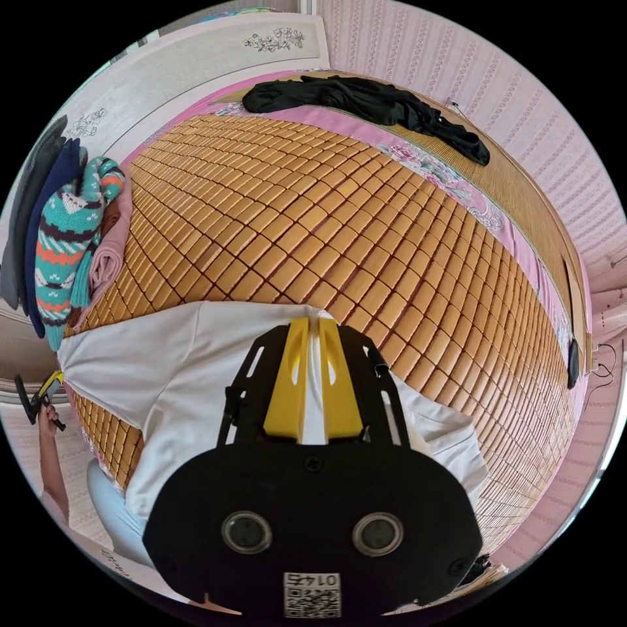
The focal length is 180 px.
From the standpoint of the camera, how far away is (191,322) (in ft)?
0.663

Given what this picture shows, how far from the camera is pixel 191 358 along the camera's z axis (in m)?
0.196

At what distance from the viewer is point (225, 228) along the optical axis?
0.227 m

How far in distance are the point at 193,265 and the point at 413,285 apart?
299mm

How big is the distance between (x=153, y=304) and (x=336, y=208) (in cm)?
30.1

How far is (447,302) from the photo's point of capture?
0.712 ft

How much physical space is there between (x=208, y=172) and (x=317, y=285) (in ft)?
1.073

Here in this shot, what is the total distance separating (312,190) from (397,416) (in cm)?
29.5

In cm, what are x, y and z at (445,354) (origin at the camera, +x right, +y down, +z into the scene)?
(17.3, 4.7, 20.5)

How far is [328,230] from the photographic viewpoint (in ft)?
0.751

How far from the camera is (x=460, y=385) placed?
198 millimetres

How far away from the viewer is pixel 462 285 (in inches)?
8.77

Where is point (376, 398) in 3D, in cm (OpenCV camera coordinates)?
(2.5, 3.2, 6.7)

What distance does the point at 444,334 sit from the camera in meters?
0.209

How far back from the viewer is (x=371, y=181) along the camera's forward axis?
0.250m

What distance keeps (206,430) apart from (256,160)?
43.8 cm

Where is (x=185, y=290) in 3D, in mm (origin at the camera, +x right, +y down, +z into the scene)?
(-173, -38, 209)

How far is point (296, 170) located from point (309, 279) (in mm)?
209
